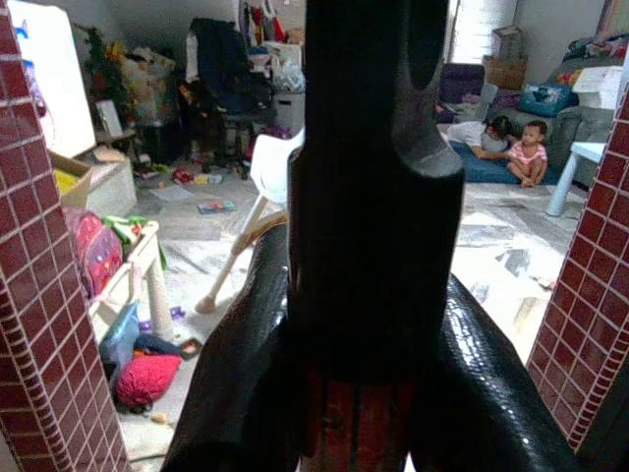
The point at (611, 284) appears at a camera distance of 62.6 cm.
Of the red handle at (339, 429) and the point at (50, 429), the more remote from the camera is the point at (50, 429).
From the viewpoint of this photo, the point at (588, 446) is 71.1 cm away.
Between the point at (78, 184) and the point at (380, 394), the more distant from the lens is the point at (78, 184).
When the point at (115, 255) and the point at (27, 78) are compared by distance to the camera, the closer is the point at (27, 78).
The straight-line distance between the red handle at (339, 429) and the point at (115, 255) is 99.1 cm.
